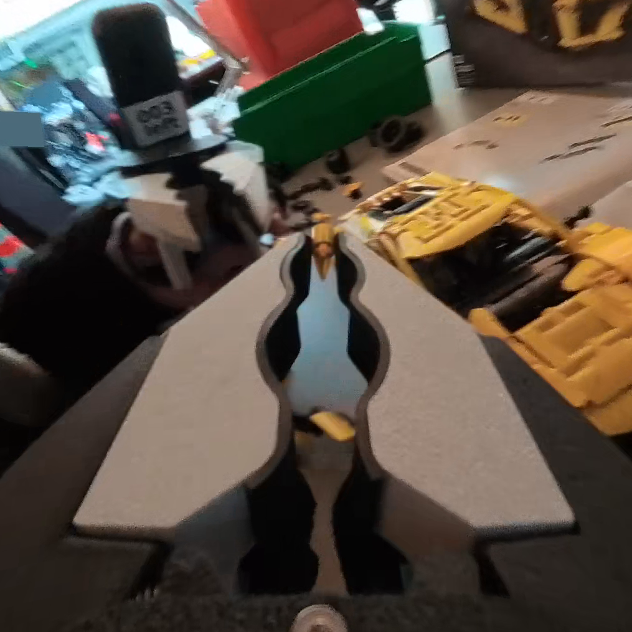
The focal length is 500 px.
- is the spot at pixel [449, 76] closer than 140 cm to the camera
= Yep
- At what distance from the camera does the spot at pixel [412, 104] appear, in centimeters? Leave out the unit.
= 68.2
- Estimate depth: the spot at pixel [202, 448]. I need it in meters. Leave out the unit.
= 0.075
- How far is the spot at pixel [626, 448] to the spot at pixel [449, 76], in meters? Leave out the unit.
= 0.706
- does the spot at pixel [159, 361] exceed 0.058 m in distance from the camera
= Yep
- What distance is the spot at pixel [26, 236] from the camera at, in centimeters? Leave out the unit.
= 115.7
